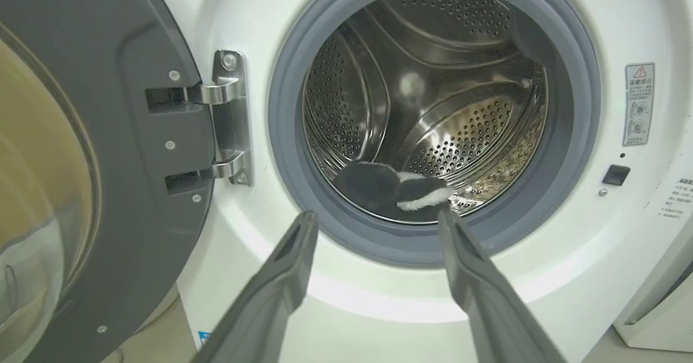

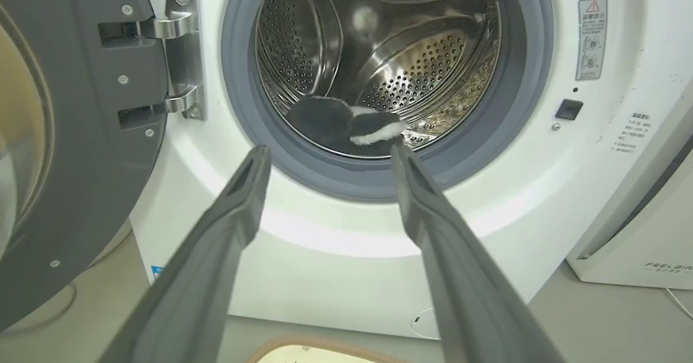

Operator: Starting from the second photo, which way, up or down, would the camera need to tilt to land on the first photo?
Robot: Up.
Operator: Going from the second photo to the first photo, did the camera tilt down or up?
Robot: Up.
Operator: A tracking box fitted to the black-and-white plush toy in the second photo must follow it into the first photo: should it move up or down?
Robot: Down.
